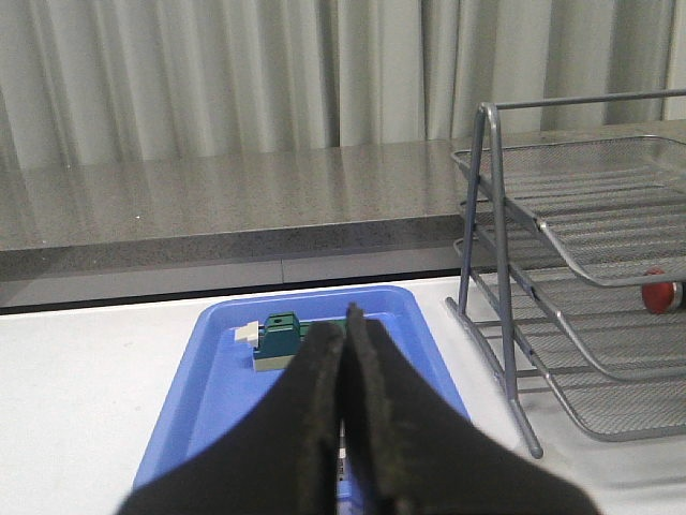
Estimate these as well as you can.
Question: distance from camera to point [106, 67]? Round it. Write numbers in words.
Answer: one hundred seventeen centimetres

Question: Point [106, 67] is how far from point [309, 388]? Round it. Write numbers in words.
Answer: one hundred twenty-seven centimetres

Question: camera to point [524, 62] distance pls
Round it. Write numbers in words.
Answer: one hundred seventeen centimetres

Question: Tell me the depth offset from point [309, 388] to point [113, 83]. Round it. Write numbers in words.
Answer: one hundred ten centimetres

Question: Tell me the distance between the camera and point [197, 69]. Round it. Write numbers in words.
Answer: one hundred fourteen centimetres

Question: distance from camera to point [411, 218]? Round it. Write numbers in words.
Answer: seventy-four centimetres

